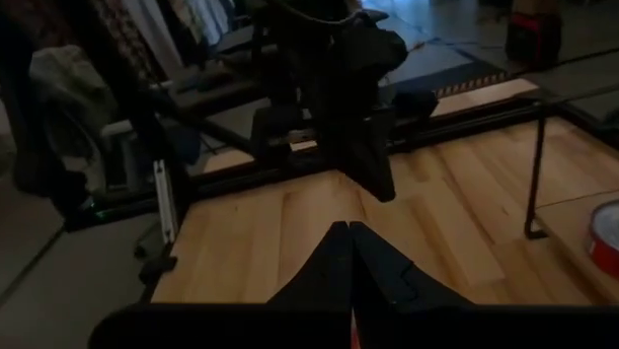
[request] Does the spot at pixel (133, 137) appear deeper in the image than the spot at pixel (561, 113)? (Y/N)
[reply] Y
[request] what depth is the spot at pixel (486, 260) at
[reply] About 38.7 cm
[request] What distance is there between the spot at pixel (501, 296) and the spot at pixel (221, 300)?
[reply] About 34.2 cm
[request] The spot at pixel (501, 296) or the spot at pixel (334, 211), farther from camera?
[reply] The spot at pixel (334, 211)
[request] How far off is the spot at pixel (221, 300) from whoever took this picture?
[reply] About 44.1 cm
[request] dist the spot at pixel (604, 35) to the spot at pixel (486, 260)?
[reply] About 367.0 cm
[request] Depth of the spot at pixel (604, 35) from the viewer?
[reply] About 284.7 cm
